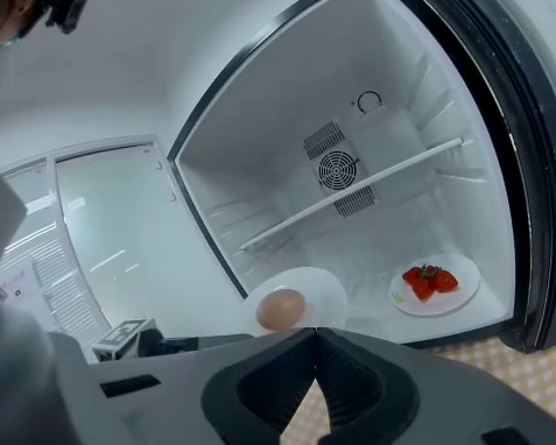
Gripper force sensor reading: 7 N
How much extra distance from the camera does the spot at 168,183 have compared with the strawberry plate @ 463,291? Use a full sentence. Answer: The depth offset of the spot at 168,183 relative to the strawberry plate @ 463,291 is 1.415 m.
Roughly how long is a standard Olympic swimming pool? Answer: An Olympic swimming pool is 50 metres long.
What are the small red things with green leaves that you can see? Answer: Strawberries
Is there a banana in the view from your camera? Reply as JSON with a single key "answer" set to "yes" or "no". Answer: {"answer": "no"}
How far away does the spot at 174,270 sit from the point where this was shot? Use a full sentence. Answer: Relative to the camera, the spot at 174,270 sits at a depth of 1.324 m.
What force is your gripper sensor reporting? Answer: 7 N
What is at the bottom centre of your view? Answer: Black gripper fingers
